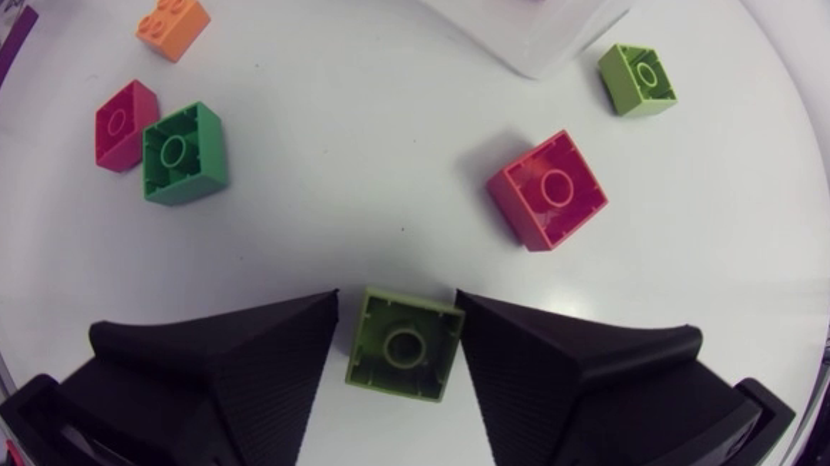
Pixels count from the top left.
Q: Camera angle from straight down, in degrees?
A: 6
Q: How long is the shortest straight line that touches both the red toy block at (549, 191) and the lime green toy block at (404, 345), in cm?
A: 3
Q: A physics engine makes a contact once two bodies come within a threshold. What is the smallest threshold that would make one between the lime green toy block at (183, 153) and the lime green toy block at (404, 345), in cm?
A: 7
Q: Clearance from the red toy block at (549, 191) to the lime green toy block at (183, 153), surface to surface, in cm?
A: 10
